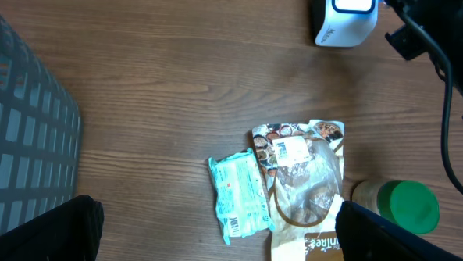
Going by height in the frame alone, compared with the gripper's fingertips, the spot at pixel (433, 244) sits lower.
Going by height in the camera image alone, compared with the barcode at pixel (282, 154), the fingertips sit lower.
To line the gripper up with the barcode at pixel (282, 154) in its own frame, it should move 3.8 inches to the right and 5.3 inches down.
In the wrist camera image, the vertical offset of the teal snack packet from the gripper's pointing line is 8.0 inches down.
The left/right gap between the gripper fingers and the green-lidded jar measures 9.2 inches to the right.
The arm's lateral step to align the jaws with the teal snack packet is 1.4 inches to the right.
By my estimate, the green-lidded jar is 12.5 inches from the camera.
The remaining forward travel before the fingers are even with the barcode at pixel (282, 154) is 9.5 inches.
